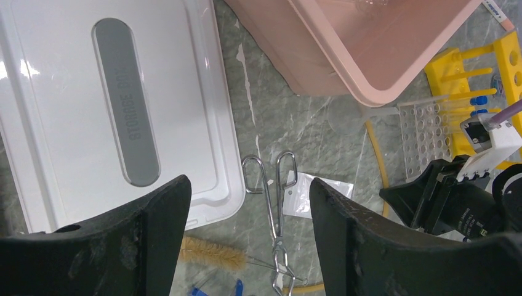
If the white lid located at (77,160) got shoved toward the white packet located at (296,203), would it move to the right from the camera's view?
=> yes
Would the NumPy slice img[:, img.shape[1] // 2:] include the white lid located at (77,160)?
=> no
